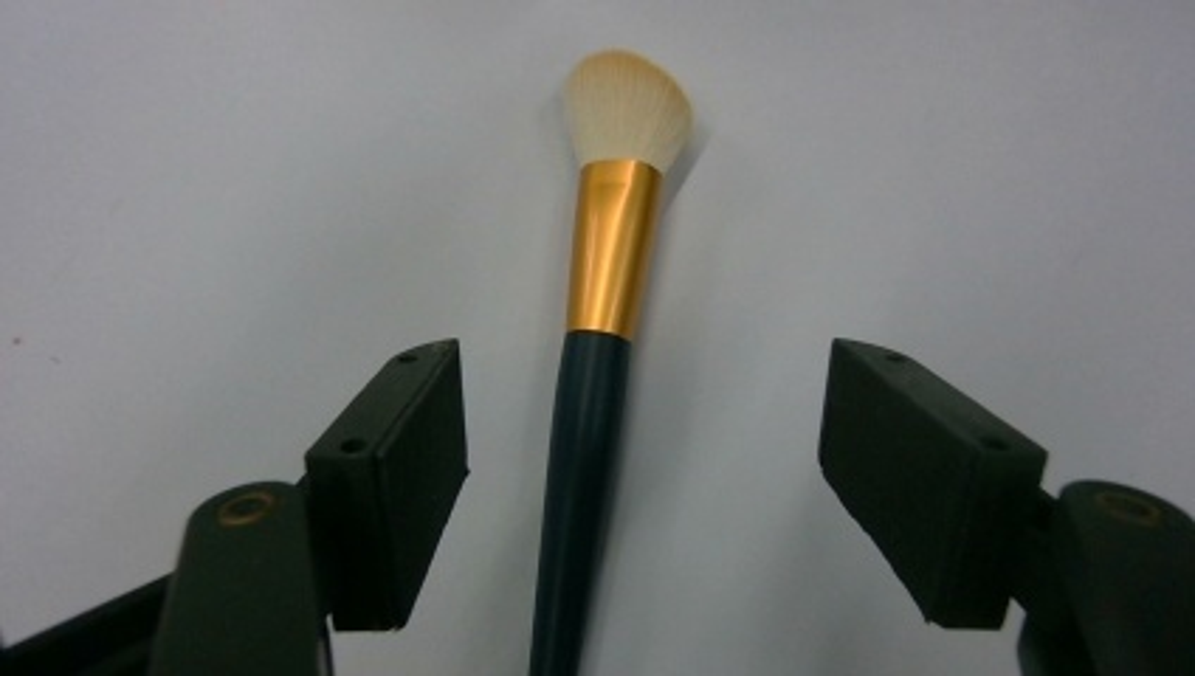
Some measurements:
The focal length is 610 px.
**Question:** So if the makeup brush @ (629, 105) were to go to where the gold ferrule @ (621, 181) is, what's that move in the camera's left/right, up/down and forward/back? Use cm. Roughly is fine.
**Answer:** 0 cm left, then 2 cm down, then 0 cm back

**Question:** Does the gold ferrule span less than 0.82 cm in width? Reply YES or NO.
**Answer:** NO

